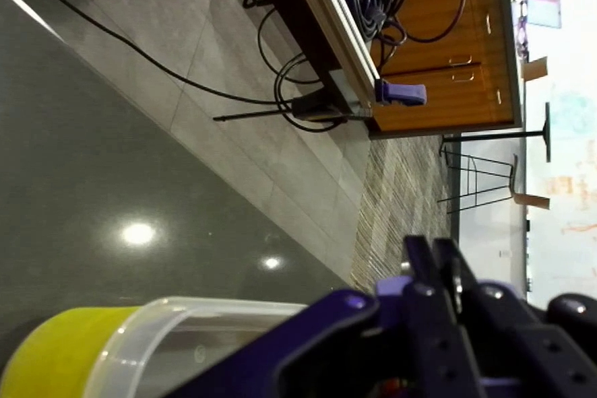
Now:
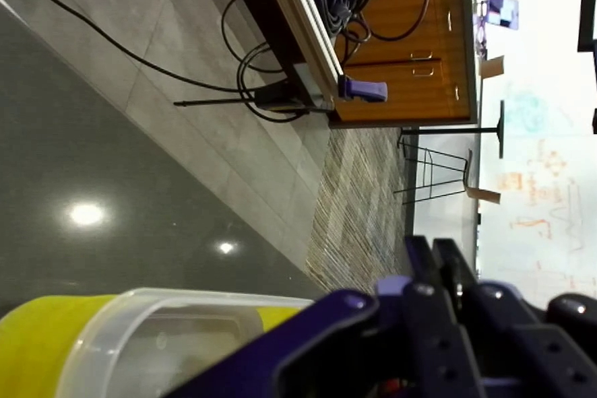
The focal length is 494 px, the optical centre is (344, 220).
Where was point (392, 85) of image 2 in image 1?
[431, 91]
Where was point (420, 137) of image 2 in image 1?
[463, 144]
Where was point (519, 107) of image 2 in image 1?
[565, 108]
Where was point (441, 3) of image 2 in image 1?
[479, 5]
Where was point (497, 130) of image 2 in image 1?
[543, 133]
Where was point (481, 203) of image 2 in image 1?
[529, 209]
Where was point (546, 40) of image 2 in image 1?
[591, 38]
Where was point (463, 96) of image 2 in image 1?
[505, 100]
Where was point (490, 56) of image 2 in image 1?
[532, 58]
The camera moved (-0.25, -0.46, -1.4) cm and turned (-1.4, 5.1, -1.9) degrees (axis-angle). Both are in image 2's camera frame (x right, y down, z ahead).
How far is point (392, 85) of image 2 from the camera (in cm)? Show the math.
In image 1: (431, 91)
Lens distortion: small
Corrected for the turn = (431, 91) rotated by (1.4, -5.1, 1.9) degrees = (391, 82)
Shift in y = 82 - 85 = -3 px, too small to triangulate
Estimated depth ≈ 266.4 cm
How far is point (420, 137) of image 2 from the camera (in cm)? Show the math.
In image 1: (463, 144)
Lens distortion: small
Corrected for the turn = (463, 144) rotated by (1.4, -5.1, 1.9) degrees = (420, 136)
Shift in y = 136 - 137 = -1 px, too small to triangulate
Estimated depth ≈ 543.1 cm
